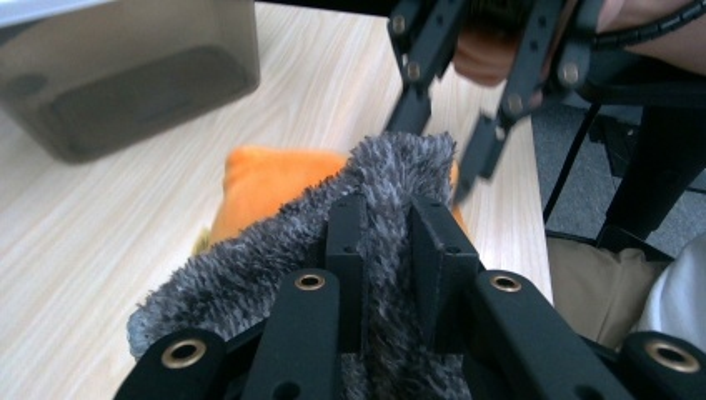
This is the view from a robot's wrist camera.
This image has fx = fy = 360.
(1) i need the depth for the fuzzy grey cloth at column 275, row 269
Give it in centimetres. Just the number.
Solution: 8.9
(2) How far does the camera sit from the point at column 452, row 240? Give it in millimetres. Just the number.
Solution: 76
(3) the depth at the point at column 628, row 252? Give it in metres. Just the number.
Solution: 0.381
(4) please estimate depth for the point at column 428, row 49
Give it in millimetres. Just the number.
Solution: 152
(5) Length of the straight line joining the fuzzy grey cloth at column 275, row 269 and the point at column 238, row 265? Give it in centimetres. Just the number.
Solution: 0.9
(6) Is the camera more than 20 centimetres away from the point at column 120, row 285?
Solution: yes
